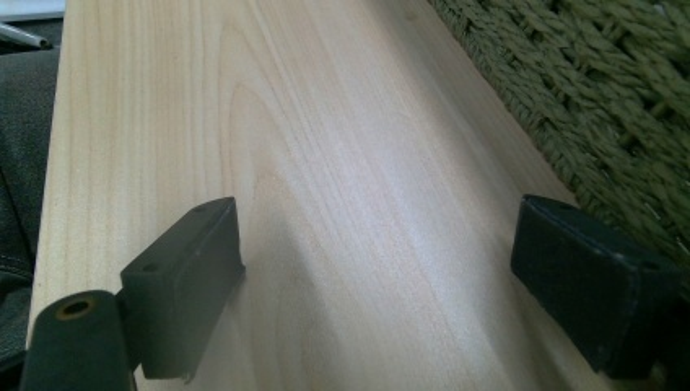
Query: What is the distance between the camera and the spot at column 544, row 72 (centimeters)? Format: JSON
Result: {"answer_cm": 10.8}
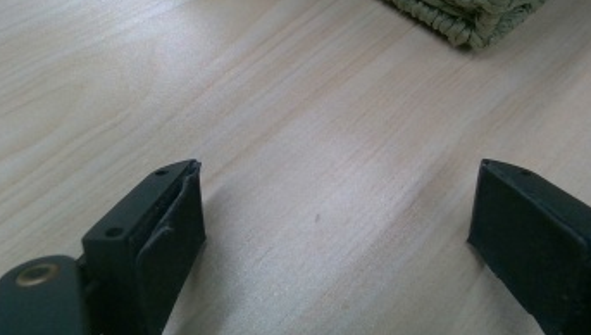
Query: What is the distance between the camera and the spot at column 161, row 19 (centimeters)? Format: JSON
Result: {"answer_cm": 17.6}
